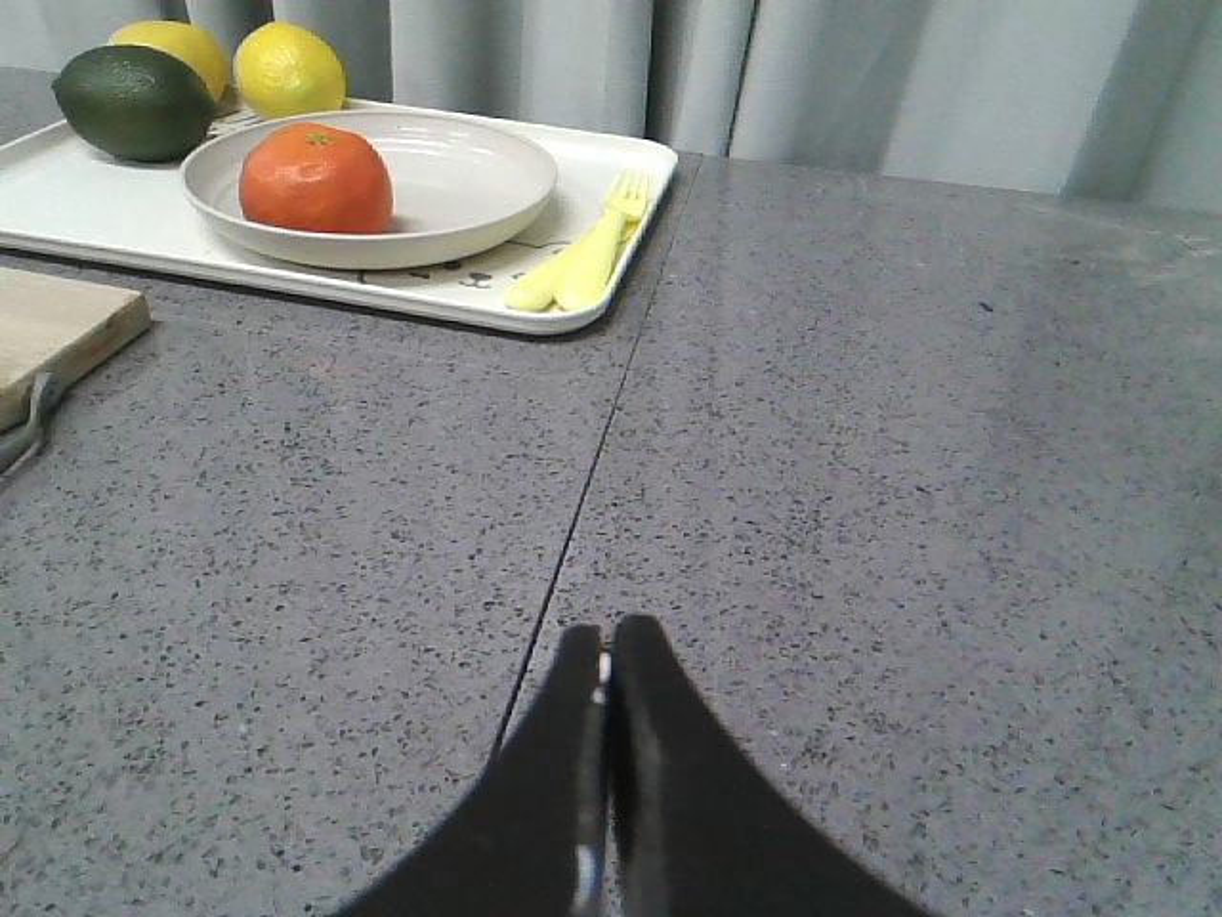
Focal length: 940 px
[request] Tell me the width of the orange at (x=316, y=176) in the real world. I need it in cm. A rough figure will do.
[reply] Close to 7 cm.
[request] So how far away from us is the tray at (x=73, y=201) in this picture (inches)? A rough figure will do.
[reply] I'd say 21 in.
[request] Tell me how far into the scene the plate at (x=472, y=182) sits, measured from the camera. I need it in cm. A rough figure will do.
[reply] It's about 58 cm away.
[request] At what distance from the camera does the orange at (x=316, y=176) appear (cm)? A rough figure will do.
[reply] I'd say 44 cm.
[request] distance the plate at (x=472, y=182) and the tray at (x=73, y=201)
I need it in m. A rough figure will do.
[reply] 0.22 m or so.
